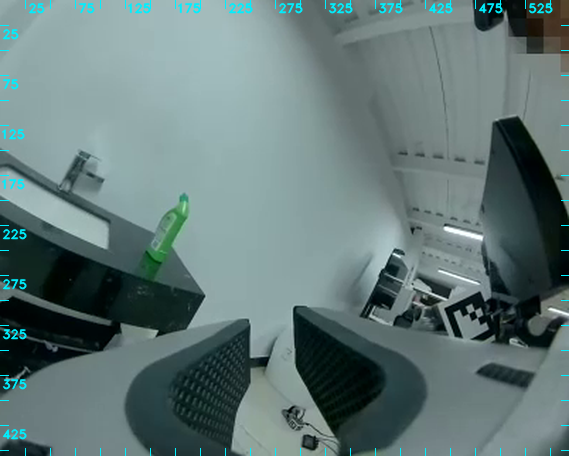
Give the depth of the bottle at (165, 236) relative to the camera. Approximately 0.60 m.
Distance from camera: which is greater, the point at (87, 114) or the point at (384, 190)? The point at (384, 190) is the more distant one.
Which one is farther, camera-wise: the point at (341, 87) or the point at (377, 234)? the point at (377, 234)
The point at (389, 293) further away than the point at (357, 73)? Yes.
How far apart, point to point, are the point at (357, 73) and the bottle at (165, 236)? That's roughly 1.97 m.
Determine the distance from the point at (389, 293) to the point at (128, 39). The distance is about 3.38 m.
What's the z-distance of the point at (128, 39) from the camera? About 0.54 m from the camera.
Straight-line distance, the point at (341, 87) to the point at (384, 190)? Best guess: 1.45 m.
